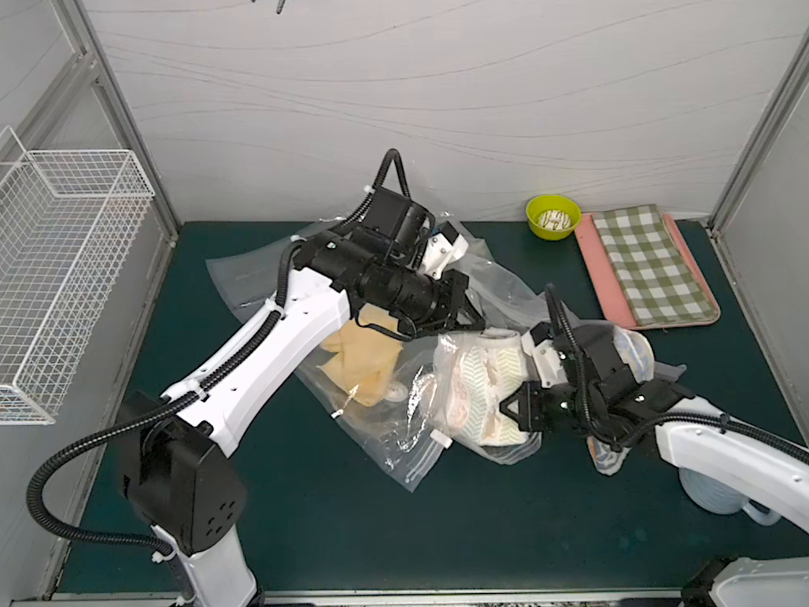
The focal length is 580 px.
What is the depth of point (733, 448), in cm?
53.8
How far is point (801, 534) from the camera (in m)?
0.494
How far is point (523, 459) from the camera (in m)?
0.828
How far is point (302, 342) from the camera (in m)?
0.520
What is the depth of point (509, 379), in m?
0.826
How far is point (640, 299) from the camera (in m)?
1.107
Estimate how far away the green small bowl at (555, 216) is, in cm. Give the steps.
True span: about 12.0 cm
Edges: (526, 216), (584, 216)
Span in the image = 584 - 526 = 58 px
Depth = focal length * true span / span in the image = 580 * 12.0 / 58 = 120.0 cm
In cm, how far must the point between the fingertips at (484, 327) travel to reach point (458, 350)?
6.0
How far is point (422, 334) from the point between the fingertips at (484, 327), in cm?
9.2
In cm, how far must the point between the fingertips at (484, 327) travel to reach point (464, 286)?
9.6
